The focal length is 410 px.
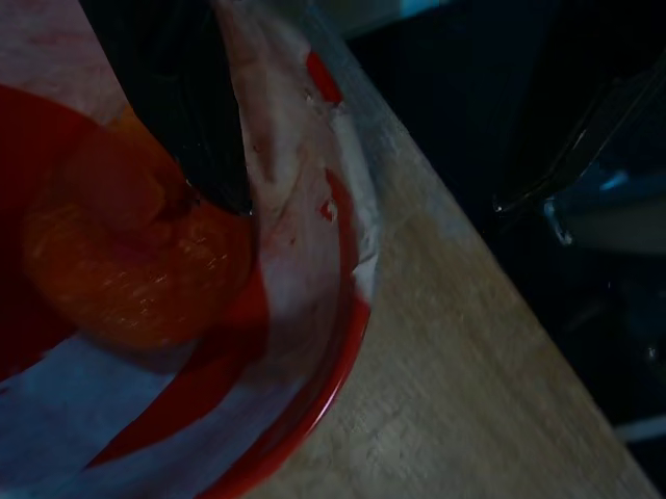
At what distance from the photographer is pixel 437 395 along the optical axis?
0.586 ft

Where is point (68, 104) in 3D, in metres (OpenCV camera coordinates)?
(-0.097, -0.056, 0.149)

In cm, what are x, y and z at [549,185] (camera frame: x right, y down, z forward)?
(4.5, -1.5, 8.6)

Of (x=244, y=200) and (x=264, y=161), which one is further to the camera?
(x=264, y=161)

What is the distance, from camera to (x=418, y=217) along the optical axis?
0.579ft

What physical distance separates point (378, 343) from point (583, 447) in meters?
0.102

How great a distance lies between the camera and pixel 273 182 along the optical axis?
0.145 m

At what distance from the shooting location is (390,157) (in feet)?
0.564

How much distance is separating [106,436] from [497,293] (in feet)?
0.521

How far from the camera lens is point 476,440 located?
0.180m

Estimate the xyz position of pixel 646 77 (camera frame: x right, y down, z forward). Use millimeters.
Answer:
(49, -28, 63)

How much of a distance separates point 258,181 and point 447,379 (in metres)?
0.115

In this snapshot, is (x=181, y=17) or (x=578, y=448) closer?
(x=181, y=17)

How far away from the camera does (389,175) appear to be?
0.567ft

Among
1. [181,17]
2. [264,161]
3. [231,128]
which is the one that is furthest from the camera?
[264,161]

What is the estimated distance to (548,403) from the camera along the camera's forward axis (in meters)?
0.178

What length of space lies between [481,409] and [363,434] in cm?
5.2

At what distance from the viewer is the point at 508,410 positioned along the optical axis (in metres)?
0.179

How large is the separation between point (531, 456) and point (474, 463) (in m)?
0.025

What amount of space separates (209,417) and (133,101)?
0.332 feet

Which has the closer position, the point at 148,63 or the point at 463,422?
the point at 148,63

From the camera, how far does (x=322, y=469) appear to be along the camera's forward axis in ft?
0.589

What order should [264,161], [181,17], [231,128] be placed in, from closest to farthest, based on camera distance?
[181,17], [231,128], [264,161]
